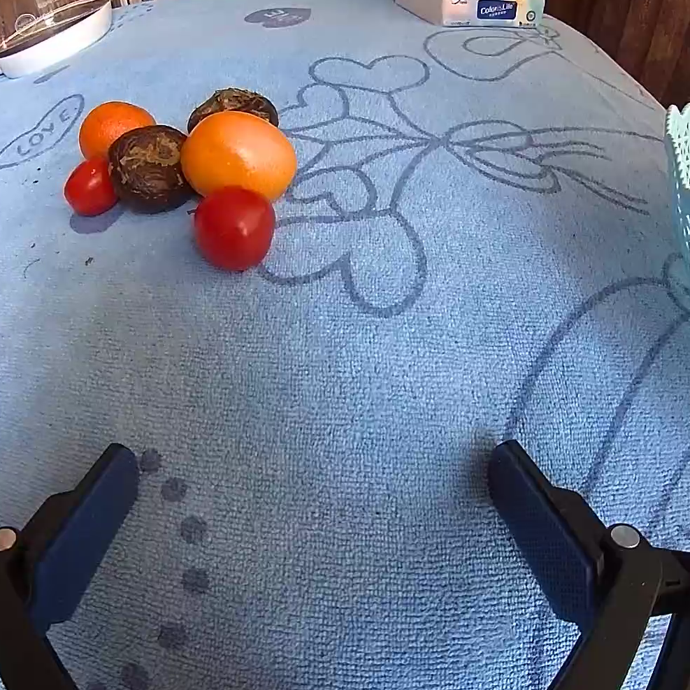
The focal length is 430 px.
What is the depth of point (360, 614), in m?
0.09
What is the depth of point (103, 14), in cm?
34.0
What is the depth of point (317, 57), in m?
0.25
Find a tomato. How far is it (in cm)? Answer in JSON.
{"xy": [234, 220], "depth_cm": 13.5}
